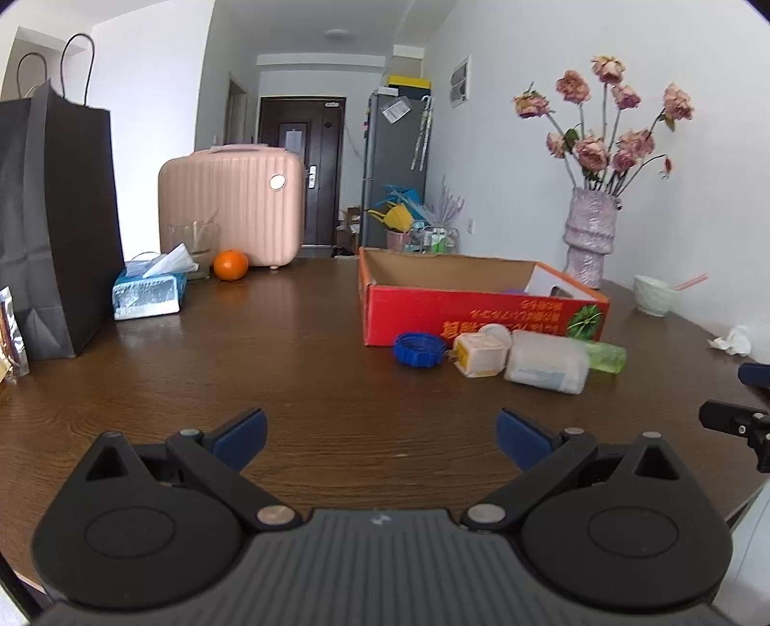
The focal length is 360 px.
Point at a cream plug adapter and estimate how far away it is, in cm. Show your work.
Pixel: (481, 355)
Opposite edges: (456, 356), (507, 353)
Apparent size = √((507 − 456)² + (356 − 353)²) = 51 px
True size ≈ 5.4 cm
Distance = focal length × true size / apparent size = 360 × 5.4 / 51 = 38.1 cm
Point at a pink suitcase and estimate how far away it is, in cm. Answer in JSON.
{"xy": [234, 202], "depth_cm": 62.2}
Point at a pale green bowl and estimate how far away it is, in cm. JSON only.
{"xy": [652, 294], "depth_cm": 60.7}
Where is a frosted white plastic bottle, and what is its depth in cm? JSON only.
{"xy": [549, 368], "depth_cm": 32.4}
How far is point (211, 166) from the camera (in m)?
0.586
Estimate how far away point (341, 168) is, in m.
4.527
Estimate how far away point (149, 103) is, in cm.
204.7
